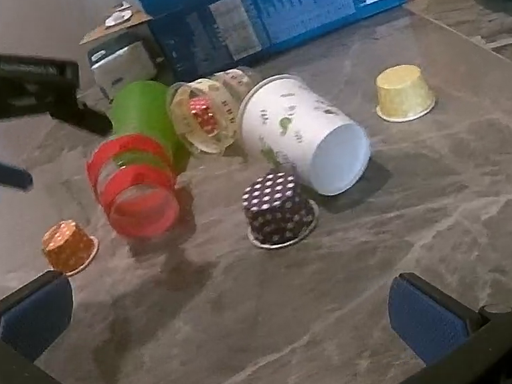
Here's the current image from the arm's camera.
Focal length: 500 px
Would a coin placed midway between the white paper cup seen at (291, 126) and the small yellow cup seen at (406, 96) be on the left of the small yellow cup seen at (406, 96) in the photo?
yes
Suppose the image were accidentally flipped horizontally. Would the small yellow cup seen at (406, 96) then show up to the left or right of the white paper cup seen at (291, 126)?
left
